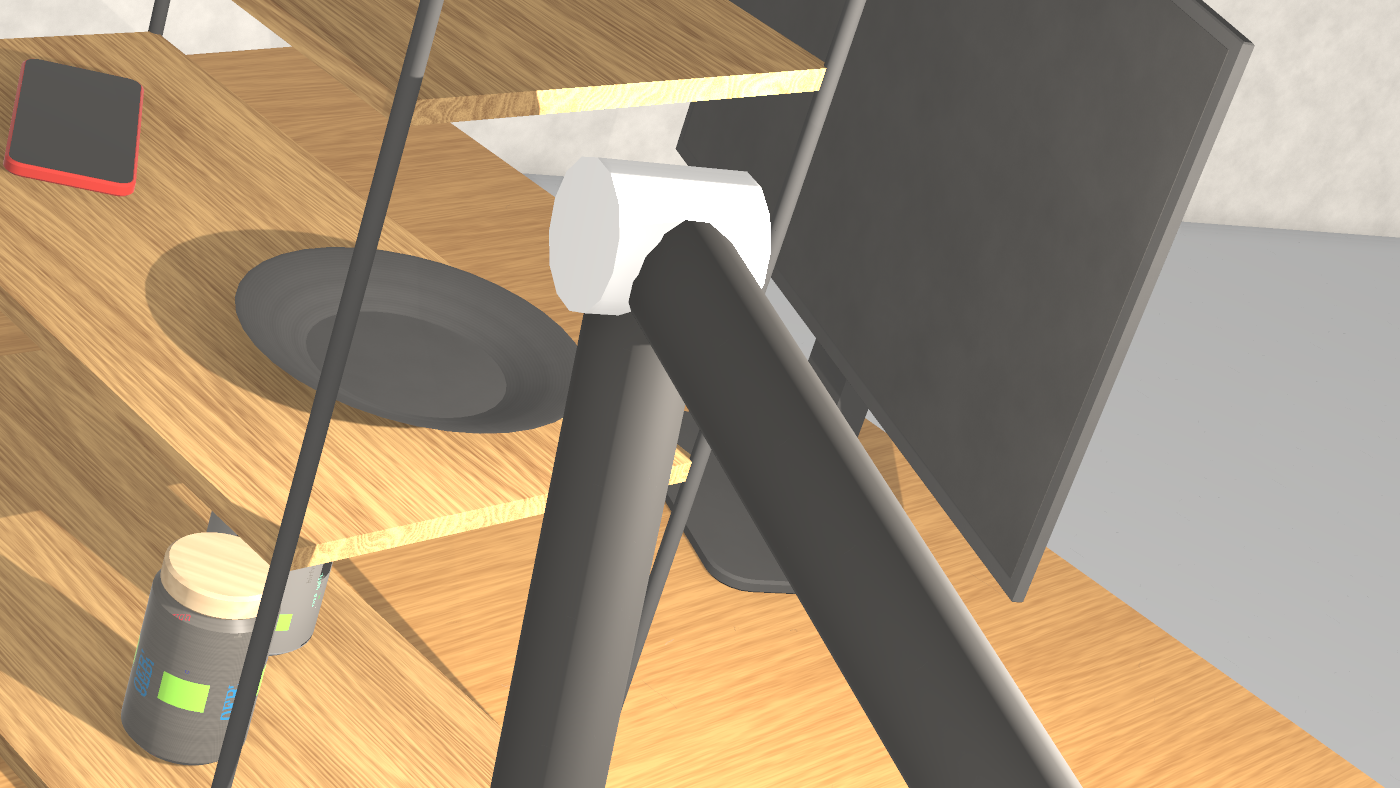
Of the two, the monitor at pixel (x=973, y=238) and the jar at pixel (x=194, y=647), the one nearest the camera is the jar.
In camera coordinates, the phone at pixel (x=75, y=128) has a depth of 1.55 metres.
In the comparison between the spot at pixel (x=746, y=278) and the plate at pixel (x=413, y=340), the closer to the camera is the spot at pixel (x=746, y=278).
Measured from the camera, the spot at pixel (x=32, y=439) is 1.71 metres away.
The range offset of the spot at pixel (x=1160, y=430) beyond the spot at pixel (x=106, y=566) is 2.86 metres.
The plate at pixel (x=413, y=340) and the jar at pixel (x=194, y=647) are 0.20 metres apart.
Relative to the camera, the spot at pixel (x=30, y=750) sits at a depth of 1.44 metres.
